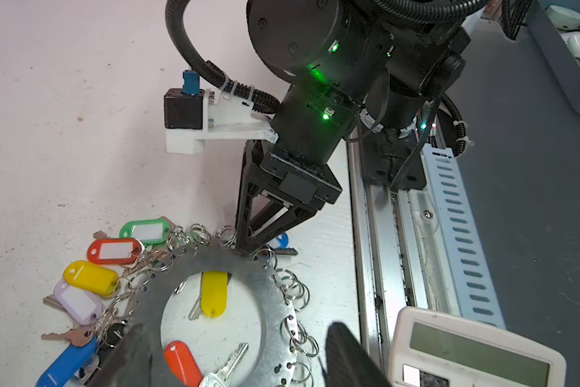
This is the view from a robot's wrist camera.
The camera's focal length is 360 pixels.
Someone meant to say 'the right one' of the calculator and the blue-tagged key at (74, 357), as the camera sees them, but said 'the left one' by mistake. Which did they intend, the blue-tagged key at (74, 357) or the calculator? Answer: The calculator
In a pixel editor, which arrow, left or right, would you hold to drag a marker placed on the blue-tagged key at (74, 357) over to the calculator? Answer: Right
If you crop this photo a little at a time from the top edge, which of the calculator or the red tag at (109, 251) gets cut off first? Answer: The red tag
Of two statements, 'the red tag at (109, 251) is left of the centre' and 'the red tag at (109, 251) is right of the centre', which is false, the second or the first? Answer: The second
